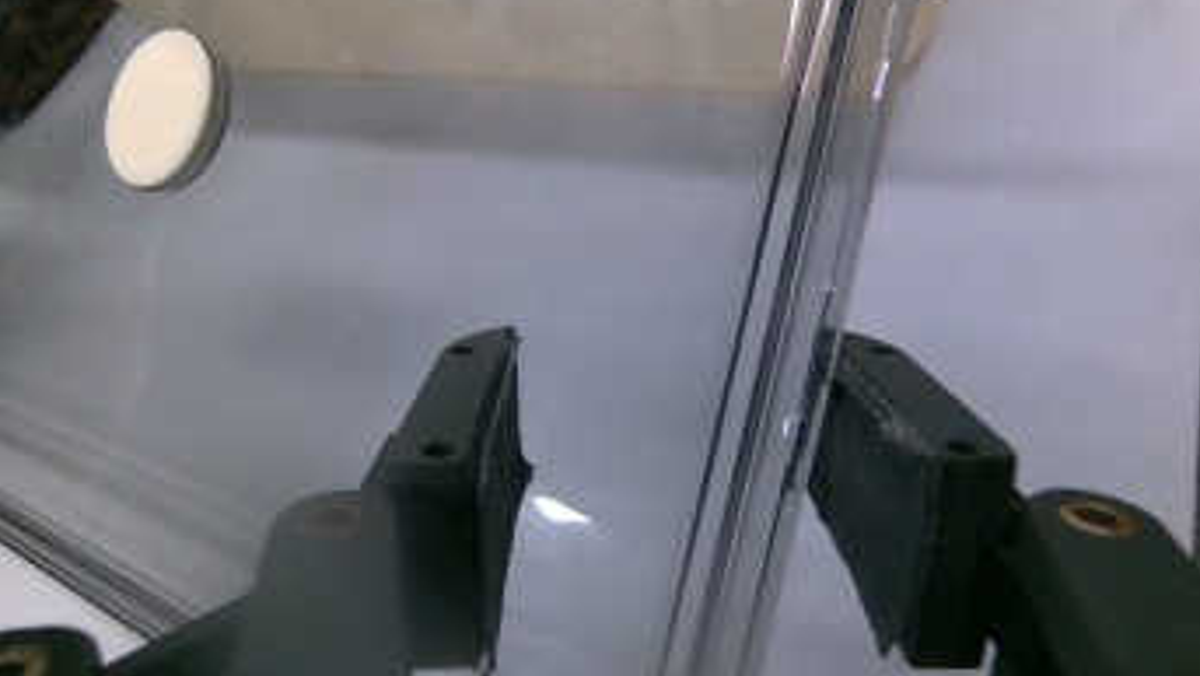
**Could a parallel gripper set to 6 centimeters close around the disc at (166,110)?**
yes

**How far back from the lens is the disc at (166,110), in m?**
0.260 meters

